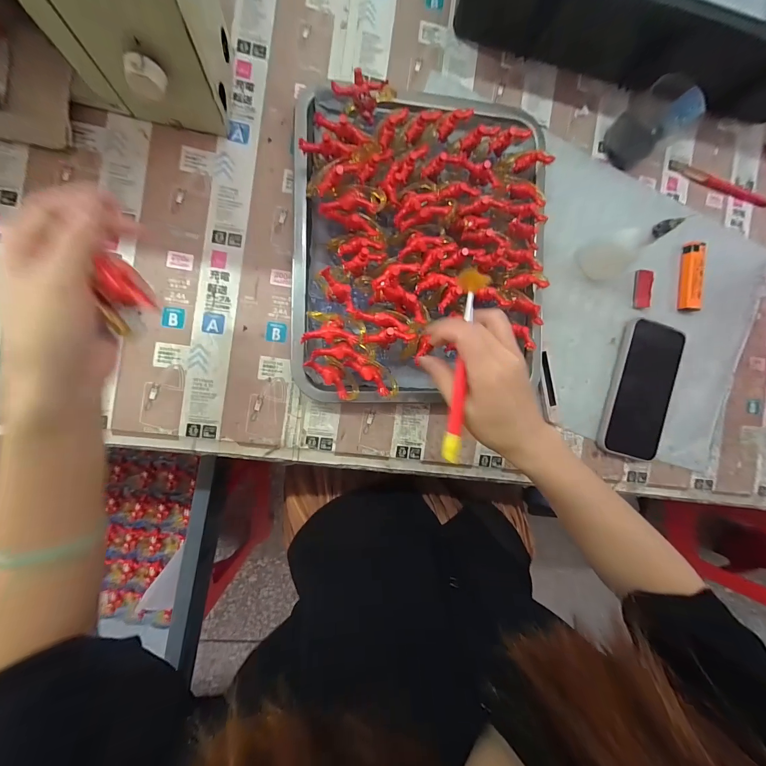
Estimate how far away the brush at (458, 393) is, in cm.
24.3
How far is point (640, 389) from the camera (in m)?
0.379
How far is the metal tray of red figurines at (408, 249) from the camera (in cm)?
32.5
